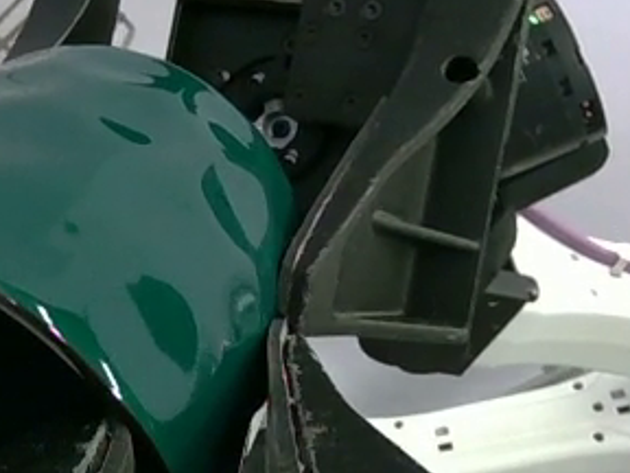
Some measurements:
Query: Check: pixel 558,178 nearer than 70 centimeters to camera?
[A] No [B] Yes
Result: B
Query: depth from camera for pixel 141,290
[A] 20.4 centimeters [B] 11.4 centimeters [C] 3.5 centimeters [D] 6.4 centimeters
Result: B
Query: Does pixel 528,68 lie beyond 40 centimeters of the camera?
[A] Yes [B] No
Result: B
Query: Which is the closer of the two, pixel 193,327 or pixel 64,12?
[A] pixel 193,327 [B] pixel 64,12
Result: A
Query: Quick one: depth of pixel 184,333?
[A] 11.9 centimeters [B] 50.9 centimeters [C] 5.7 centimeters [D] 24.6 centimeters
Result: A
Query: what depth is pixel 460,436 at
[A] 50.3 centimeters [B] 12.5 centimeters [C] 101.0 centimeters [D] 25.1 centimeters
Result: A
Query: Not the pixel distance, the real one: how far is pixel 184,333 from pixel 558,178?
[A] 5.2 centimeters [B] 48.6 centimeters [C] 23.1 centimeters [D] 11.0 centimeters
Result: C
